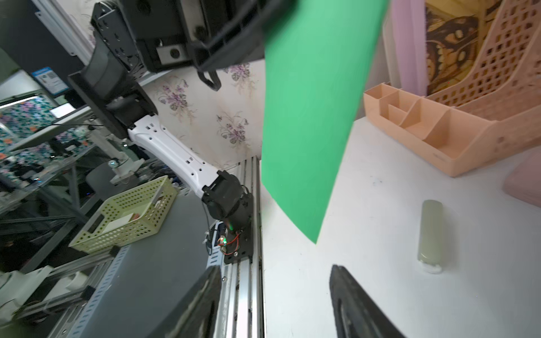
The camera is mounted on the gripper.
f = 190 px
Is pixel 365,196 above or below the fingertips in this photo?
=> Above.
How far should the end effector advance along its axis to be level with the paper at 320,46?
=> 1.3 centimetres.
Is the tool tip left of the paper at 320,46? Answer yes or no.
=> Yes.
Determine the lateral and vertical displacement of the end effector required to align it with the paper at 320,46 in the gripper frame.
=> Right 1.6 centimetres, up 9.4 centimetres.
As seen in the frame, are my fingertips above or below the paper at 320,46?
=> Below.
